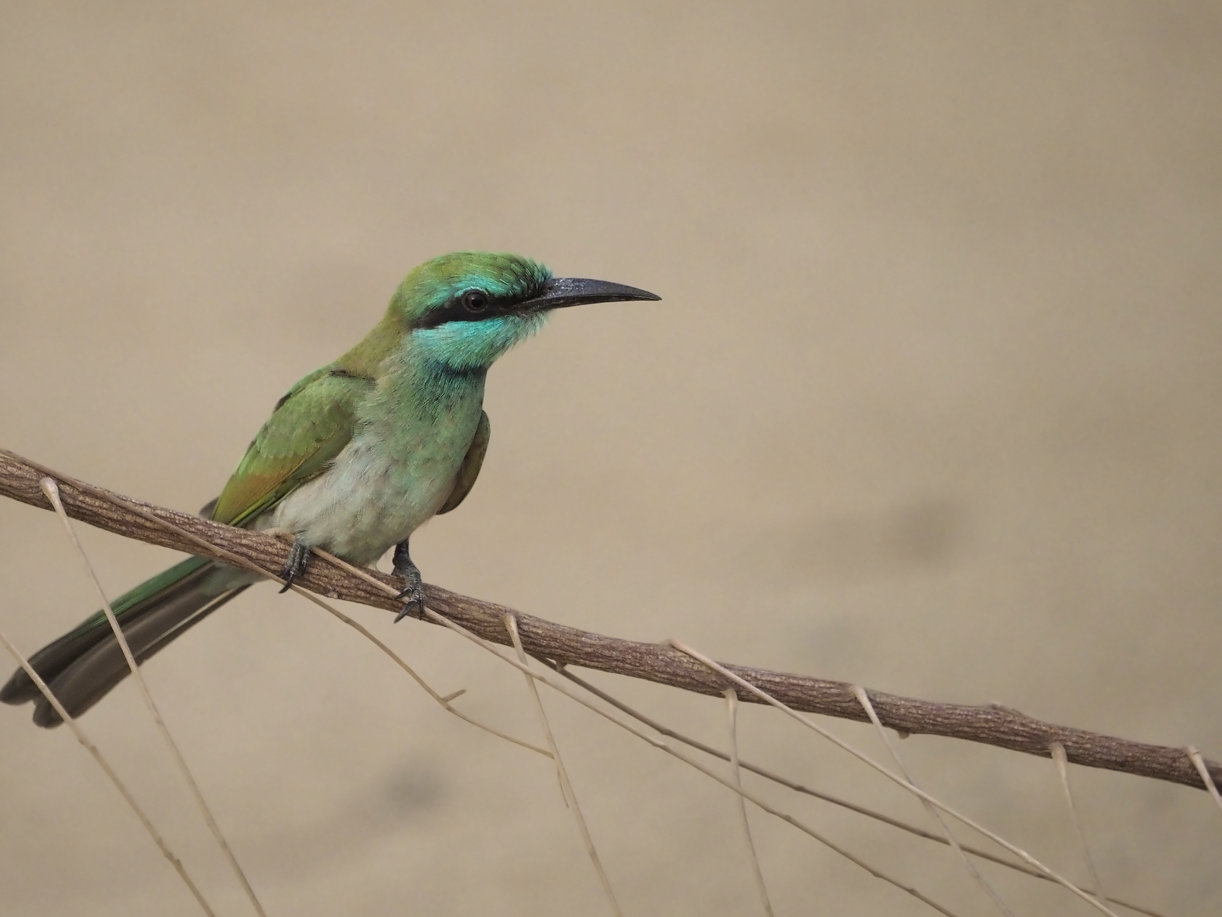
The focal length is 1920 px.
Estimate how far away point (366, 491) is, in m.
0.407
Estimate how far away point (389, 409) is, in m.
0.413
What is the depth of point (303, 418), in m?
0.419
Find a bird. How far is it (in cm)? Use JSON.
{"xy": [339, 458], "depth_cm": 41.4}
